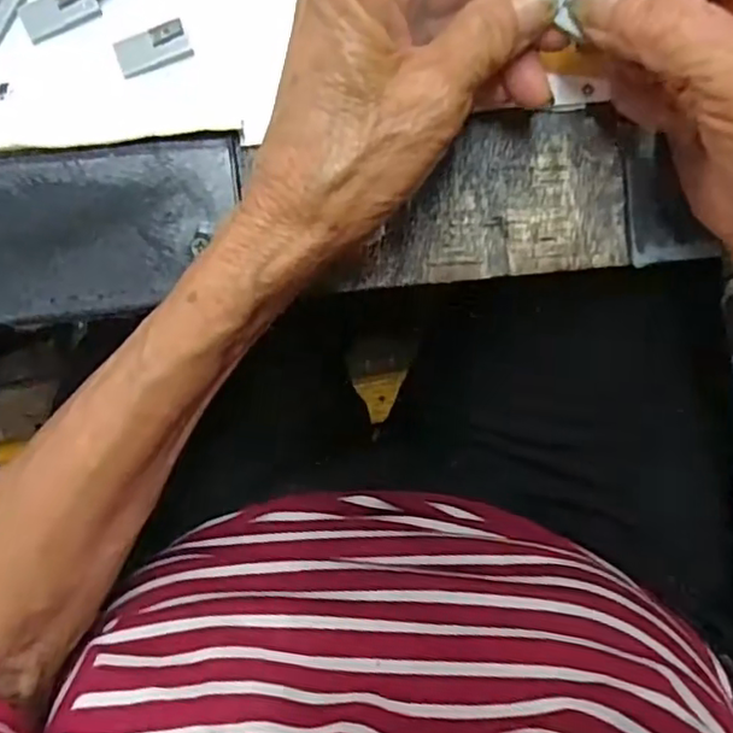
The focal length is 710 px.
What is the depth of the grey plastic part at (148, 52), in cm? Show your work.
Endpoints: (118, 64), (188, 36)
Physical size ~ 2.7 cm
Apparent size = sqrt((188 - 118)**2 + (64 - 36)**2) = 75 px
Distance from the camera = focal length * physical size / apparent size = 710 * 2.7 / 75 = 25.6 cm
